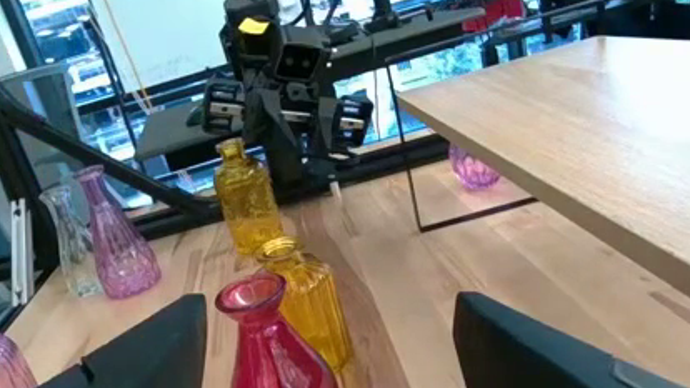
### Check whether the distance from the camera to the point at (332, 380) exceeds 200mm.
yes

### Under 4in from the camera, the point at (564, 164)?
no

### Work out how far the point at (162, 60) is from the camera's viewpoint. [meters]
3.071m

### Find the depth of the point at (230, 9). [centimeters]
57.4cm

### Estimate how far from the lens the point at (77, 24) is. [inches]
117.0in

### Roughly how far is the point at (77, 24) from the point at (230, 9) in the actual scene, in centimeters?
288.0cm

